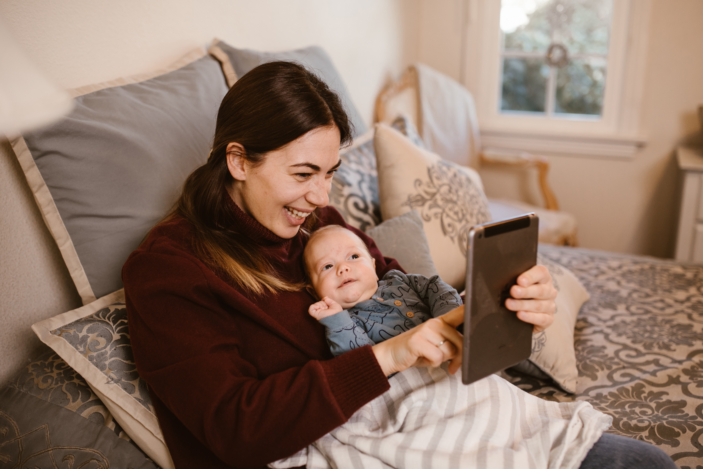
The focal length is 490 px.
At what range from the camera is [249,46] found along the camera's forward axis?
1.66 m

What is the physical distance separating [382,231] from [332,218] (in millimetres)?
166

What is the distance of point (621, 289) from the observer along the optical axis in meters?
1.68

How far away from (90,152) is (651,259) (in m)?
1.98

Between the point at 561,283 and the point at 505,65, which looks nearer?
the point at 561,283

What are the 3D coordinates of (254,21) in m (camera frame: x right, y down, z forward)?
(-0.33, -0.73, 1.67)

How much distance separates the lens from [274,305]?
93cm

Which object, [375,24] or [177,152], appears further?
[375,24]

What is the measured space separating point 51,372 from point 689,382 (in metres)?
1.43

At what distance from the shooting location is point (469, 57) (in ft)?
9.66

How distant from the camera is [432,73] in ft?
8.46

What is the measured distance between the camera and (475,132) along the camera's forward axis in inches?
109

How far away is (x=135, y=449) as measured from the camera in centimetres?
87

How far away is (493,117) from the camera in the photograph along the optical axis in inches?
120

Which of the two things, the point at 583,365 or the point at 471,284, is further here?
the point at 583,365

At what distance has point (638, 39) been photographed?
101 inches

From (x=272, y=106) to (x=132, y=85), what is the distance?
0.44m

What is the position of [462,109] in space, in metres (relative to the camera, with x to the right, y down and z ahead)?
(0.61, -0.69, 2.68)

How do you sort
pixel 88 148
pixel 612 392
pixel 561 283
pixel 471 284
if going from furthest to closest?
pixel 561 283
pixel 612 392
pixel 88 148
pixel 471 284

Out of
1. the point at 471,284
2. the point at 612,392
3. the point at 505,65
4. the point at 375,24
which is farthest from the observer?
the point at 505,65

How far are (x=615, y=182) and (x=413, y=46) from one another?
1.44 metres

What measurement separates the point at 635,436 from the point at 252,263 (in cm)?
88

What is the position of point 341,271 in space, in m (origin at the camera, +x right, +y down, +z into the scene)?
(-0.02, 0.08, 1.02)
